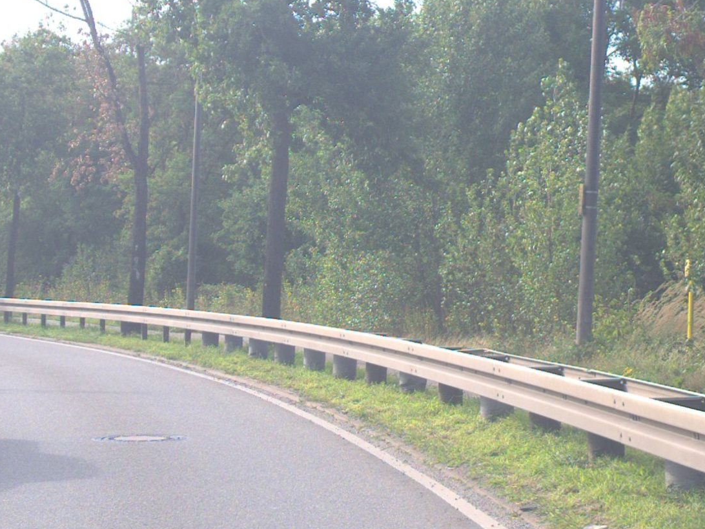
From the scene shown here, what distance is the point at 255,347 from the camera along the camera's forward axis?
33.9m

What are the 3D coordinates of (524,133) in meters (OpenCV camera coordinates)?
(3.47, -2.63, 44.68)

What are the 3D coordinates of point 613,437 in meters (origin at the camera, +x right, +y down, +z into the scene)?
(1.56, 1.03, 13.21)

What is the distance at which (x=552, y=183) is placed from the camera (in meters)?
39.4

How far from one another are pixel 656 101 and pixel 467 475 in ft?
154

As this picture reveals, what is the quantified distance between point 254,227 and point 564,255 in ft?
106

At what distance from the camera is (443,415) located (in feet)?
63.7

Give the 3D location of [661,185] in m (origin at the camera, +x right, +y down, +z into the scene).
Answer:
(6.81, -1.73, 48.88)

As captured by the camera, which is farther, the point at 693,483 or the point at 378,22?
the point at 378,22

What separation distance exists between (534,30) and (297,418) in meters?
25.5

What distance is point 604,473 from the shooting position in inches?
551

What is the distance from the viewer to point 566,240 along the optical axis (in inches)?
1563

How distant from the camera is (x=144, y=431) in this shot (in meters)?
19.8

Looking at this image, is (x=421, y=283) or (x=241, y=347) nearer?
(x=241, y=347)

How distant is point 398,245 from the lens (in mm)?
45453

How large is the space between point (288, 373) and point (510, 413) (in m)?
9.58

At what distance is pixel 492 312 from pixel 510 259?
1.87 metres

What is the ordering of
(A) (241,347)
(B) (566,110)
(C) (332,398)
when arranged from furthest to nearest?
(B) (566,110) > (A) (241,347) > (C) (332,398)

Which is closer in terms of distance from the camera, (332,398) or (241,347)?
(332,398)

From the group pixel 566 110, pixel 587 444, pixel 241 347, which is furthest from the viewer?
pixel 566 110

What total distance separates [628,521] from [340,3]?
2456 centimetres

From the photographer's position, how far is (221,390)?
2635 cm

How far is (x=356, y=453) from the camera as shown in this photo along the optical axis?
58.0 feet
